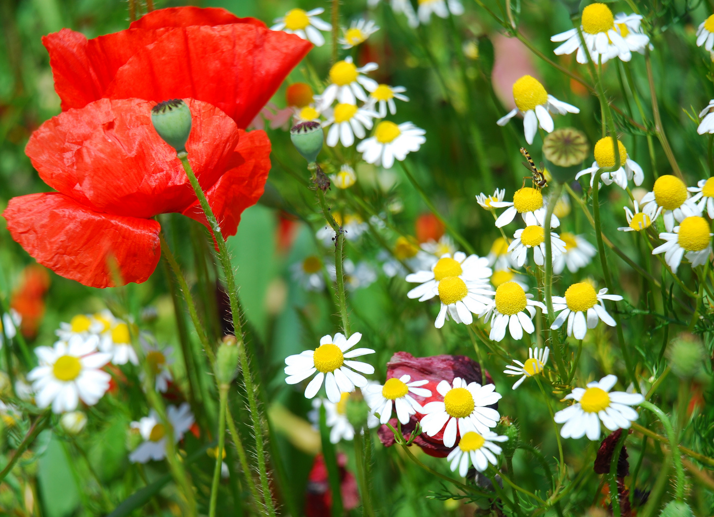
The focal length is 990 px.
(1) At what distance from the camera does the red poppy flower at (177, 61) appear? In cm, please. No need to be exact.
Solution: 27 cm
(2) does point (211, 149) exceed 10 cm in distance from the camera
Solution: yes
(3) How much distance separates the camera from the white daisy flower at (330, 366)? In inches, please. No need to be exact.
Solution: 10 in
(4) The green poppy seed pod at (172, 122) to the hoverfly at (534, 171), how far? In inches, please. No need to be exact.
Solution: 4 in
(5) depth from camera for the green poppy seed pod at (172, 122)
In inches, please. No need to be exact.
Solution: 9 in
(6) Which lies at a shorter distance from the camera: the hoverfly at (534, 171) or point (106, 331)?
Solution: the hoverfly at (534, 171)
